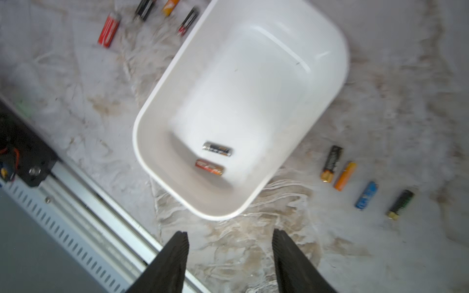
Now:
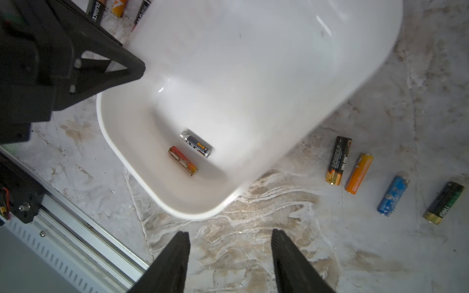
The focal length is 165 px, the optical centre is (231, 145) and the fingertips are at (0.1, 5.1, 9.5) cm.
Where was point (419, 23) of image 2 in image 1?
[396, 73]
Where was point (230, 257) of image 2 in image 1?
[233, 236]
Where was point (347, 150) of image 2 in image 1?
[339, 156]
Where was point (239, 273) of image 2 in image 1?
[239, 251]
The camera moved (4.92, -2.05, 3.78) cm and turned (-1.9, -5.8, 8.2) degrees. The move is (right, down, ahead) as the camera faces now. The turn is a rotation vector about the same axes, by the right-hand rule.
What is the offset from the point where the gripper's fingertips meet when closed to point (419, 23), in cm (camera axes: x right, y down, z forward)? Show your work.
Match in image 1: (396, 73)
Lens distortion: small
Corrected for the turn = (396, 73) rotated by (1.9, 5.8, -8.2) degrees = (422, 30)
Parallax in y = 30 - 23 = 7 px, too small to triangulate
Estimated depth ≈ 15.9 cm
Right of the camera ≈ 18.3 cm
Down from the camera ≈ -11.1 cm
Offset = (right, down, depth) - fingertips = (18.3, -11.1, 15.9) - (0.1, 5.1, 9.5) = (18.2, -16.2, 6.4) cm
Between the fingers? no
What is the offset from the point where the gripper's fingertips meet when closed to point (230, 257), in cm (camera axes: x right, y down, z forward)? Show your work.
Match in image 1: (233, 236)
Lens distortion: small
Corrected for the turn = (233, 236) rotated by (1.9, 5.8, -8.2) degrees = (262, 228)
Parallax in x = 262 - 230 = 32 px
Pixels from centre = 262 - 231 = 31 px
Depth = (focal length * move right - pixels from centre * move ahead) / parallax = (165 * 4.92 - 31 * 3.78) / 32 = (811.8 - 117.18) / 32 = 694.62 / 32 = 21.7 cm
Right of the camera ≈ 0.0 cm
Down from the camera ≈ 13.7 cm
Offset = (right, down, depth) - fingertips = (0.0, 13.7, 21.7) - (0.1, 5.1, 9.5) = (-0.1, 8.6, 12.2) cm
Between the fingers? no
